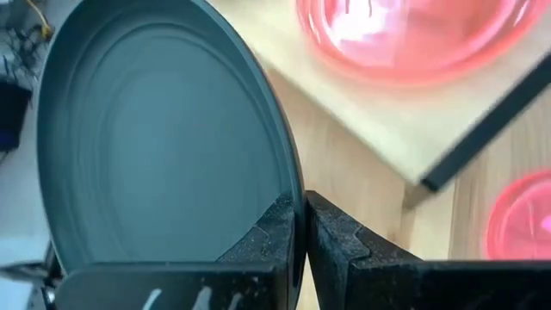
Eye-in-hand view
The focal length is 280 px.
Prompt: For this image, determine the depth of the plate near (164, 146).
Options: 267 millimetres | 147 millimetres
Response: 147 millimetres

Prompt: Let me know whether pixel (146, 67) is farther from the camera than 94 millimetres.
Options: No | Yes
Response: Yes

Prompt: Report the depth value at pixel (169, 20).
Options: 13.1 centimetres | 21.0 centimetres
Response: 13.1 centimetres

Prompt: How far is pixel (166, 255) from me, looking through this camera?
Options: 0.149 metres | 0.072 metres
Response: 0.149 metres

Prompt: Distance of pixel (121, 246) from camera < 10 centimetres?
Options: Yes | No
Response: No

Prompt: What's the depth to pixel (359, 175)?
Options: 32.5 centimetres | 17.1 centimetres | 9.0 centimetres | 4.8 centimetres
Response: 32.5 centimetres

